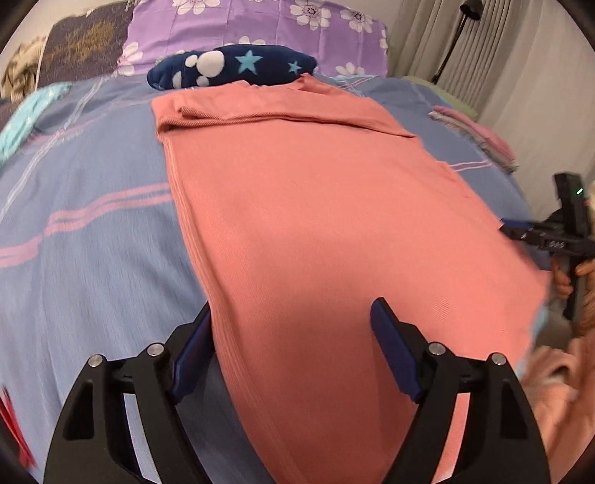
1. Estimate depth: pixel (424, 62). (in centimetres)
about 105.5 cm
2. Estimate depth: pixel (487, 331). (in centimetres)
about 12.9 cm
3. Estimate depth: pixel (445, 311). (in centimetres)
about 13.6 cm
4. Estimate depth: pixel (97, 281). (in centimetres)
about 10.1 cm
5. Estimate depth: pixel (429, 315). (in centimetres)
about 13.0 cm
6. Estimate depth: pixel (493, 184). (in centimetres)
about 35.8 cm
